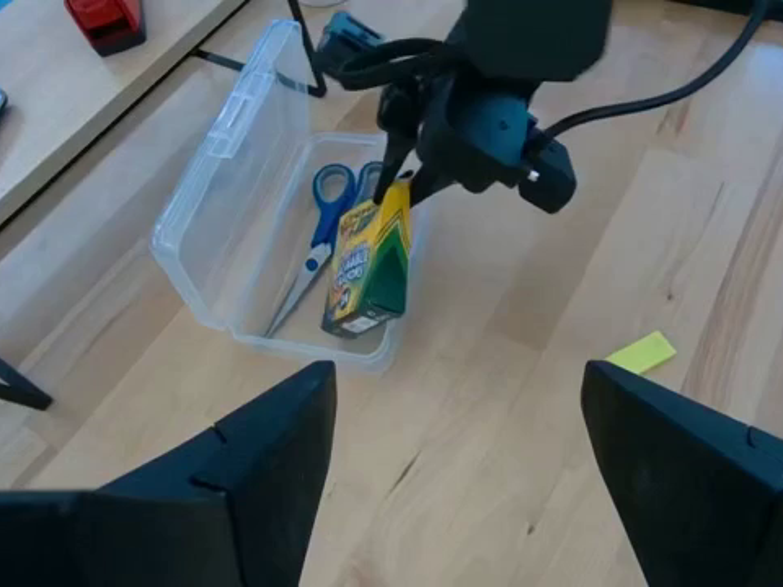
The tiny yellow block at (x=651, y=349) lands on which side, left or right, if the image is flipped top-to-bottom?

right

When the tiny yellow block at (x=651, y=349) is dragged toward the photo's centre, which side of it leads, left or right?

left

